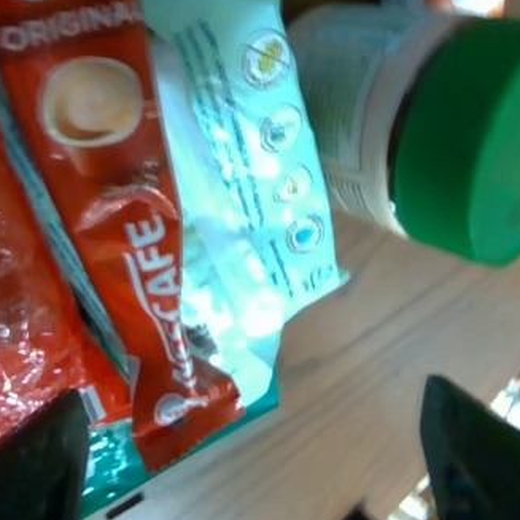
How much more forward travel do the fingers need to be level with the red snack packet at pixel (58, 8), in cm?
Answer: Estimated 2.1 cm.
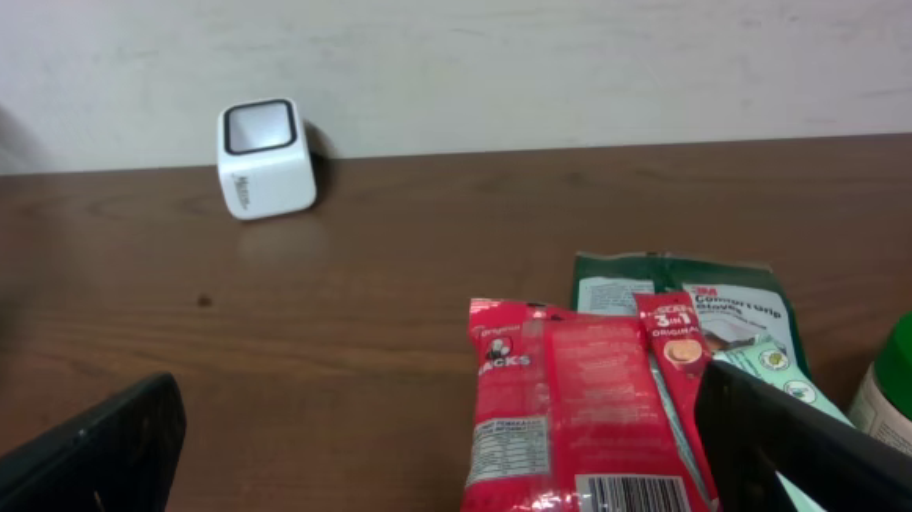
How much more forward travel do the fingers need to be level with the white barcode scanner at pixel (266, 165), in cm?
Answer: Estimated 39.0 cm.
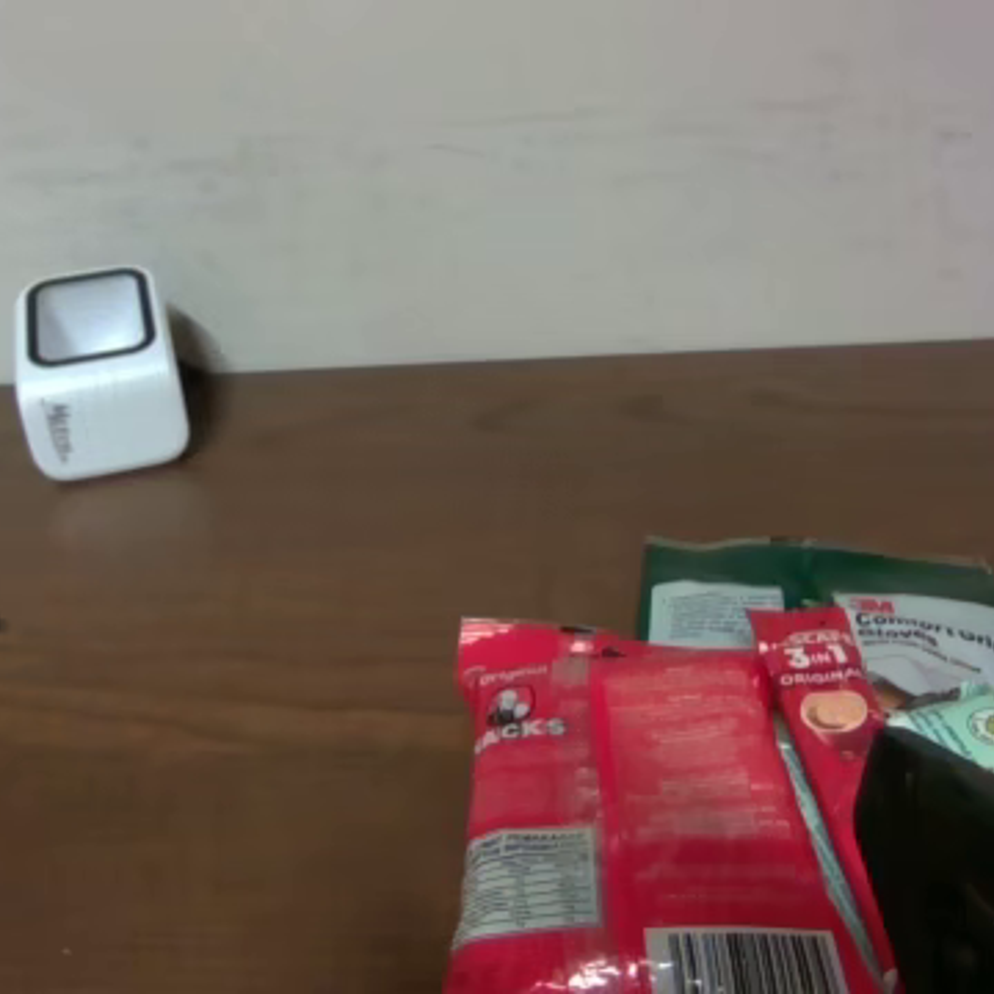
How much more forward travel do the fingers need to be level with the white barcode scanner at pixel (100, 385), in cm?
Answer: Estimated 38.7 cm.
